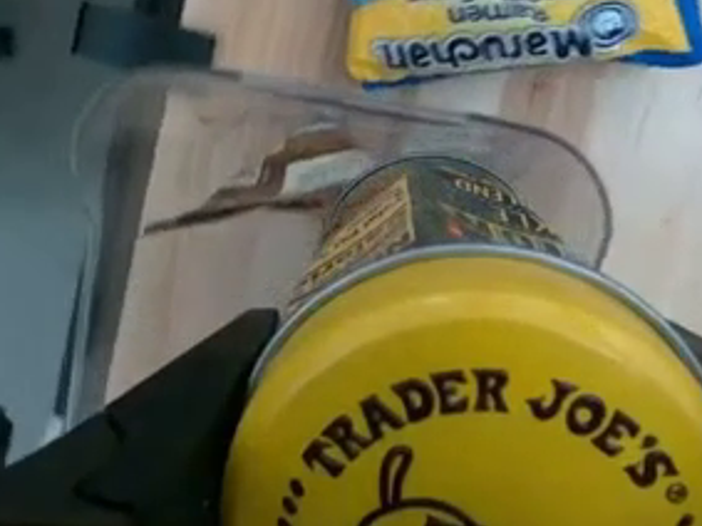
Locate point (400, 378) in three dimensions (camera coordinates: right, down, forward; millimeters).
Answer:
(4, 10, 69)

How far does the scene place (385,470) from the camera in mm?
70

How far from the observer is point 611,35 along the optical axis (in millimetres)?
284

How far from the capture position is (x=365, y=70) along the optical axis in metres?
0.321

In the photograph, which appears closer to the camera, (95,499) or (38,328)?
(95,499)

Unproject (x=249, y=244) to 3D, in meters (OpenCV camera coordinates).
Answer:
(-0.045, -0.009, 0.362)

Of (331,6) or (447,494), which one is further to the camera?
(331,6)

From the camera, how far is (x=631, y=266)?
0.349 metres

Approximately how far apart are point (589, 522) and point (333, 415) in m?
0.024

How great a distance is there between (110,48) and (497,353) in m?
0.314

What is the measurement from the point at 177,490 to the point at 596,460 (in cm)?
3.5

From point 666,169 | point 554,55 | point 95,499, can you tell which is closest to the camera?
point 95,499

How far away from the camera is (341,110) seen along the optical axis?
0.348m

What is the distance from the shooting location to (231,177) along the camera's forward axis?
1.172ft

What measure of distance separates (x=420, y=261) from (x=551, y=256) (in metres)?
0.013

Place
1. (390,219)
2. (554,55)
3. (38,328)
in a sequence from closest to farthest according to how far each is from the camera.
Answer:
(390,219) → (554,55) → (38,328)

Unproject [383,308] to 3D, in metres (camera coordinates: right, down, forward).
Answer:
(0.003, 0.004, 0.070)

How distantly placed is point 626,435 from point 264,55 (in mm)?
304

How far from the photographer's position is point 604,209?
34.6 centimetres

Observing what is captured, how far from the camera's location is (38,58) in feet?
3.982

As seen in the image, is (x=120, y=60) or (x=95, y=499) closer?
(x=95, y=499)

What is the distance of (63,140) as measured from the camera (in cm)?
123.7

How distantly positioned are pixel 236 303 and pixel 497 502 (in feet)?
0.998
